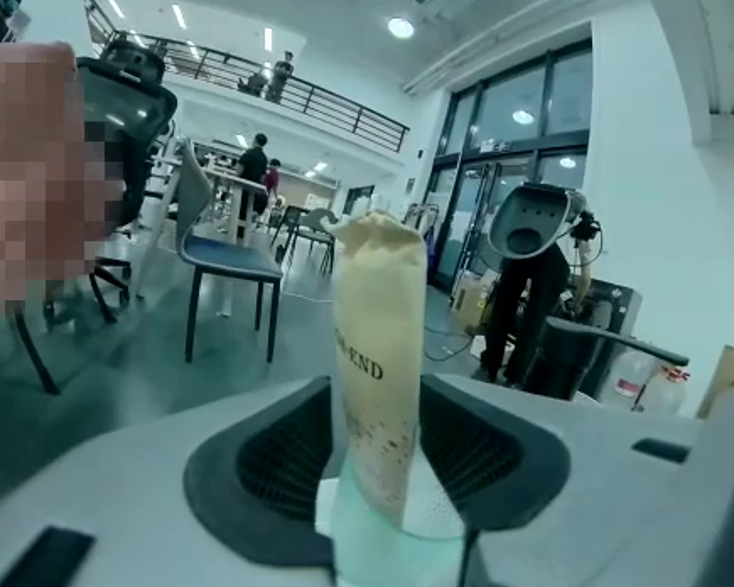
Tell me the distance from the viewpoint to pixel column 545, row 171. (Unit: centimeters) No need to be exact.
Approximately 285 cm.

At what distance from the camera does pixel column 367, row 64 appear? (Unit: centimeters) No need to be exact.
Depth: 470 cm.

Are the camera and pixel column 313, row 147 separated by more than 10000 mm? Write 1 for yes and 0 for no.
0

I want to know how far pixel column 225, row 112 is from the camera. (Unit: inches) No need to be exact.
I'd estimate 157 in.

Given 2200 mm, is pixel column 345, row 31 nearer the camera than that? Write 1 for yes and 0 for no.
0

